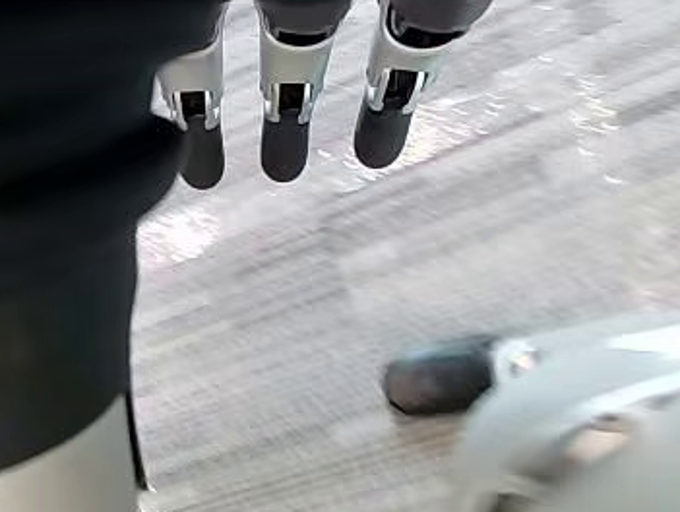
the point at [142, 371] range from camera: 597 mm.
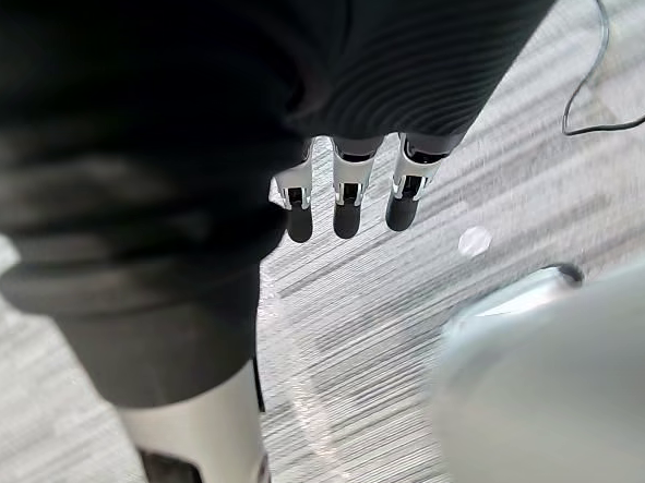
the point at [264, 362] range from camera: 588 mm.
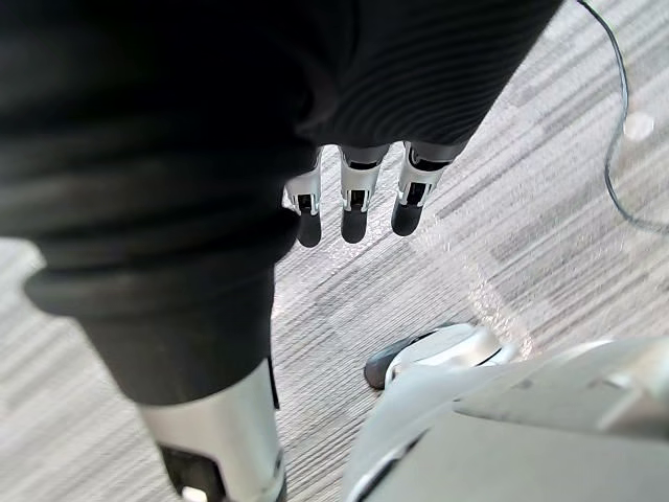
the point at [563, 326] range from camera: 492 mm.
